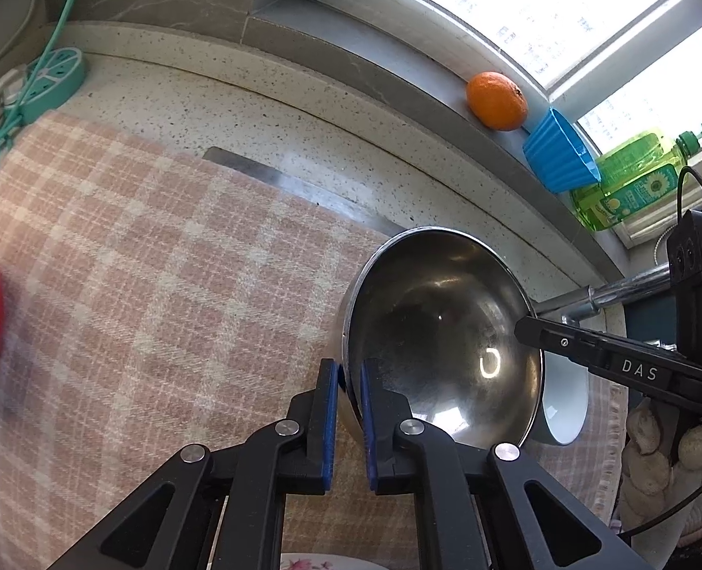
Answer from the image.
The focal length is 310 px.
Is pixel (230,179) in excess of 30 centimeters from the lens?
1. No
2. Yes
1
